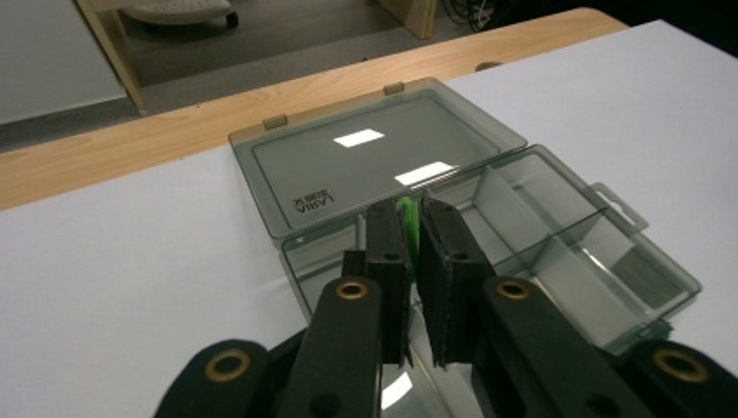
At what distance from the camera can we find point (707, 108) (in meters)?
0.371

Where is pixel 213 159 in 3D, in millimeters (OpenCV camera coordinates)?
(-125, -39, 304)

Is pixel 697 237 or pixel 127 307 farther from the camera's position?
pixel 697 237

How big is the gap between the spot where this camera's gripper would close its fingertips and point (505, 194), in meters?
0.156

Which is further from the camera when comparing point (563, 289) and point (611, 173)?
point (611, 173)

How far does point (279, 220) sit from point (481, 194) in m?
0.142

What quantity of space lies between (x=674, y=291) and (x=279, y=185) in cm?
25.2

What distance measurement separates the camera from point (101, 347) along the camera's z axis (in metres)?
0.211

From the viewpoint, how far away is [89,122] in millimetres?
1172

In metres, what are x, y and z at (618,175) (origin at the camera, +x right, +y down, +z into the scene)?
(0.209, -0.027, 0.311)

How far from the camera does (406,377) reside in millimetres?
205

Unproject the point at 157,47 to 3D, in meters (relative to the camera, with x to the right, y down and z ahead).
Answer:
(-0.839, -0.640, 1.493)

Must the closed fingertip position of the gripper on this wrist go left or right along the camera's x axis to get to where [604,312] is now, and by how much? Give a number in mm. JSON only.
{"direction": "right", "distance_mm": 119}

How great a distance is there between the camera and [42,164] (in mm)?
322

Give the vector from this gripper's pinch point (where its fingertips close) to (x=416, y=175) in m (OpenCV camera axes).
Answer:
(0.027, -0.032, 0.176)

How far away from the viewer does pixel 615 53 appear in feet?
1.412

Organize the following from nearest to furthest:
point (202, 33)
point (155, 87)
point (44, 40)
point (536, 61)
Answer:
point (536, 61) < point (44, 40) < point (155, 87) < point (202, 33)

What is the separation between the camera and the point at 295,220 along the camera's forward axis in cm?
24.3

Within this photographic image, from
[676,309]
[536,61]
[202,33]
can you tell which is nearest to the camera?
[676,309]

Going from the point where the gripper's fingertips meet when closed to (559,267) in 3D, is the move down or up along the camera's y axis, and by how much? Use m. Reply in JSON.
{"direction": "down", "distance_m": 0.029}

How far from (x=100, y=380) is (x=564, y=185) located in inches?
11.87

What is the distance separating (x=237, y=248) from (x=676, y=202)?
0.334 m

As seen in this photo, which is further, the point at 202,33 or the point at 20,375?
the point at 202,33

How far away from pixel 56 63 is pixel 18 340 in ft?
3.946

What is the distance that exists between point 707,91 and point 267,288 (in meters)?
0.477

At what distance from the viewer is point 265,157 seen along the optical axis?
294 millimetres

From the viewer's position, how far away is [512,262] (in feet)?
0.708
